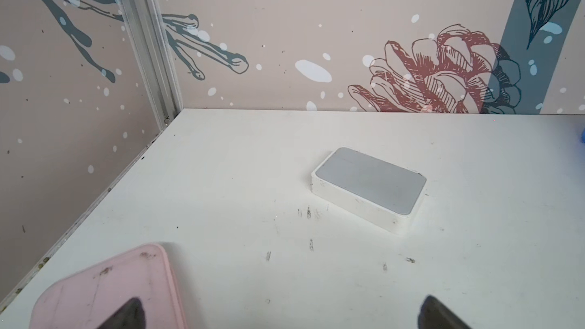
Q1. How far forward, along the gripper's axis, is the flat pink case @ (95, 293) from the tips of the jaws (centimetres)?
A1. That'd be 6 cm.

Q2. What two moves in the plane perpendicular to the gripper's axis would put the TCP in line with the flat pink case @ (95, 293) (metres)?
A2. It's 0.13 m to the left and 0.08 m down.

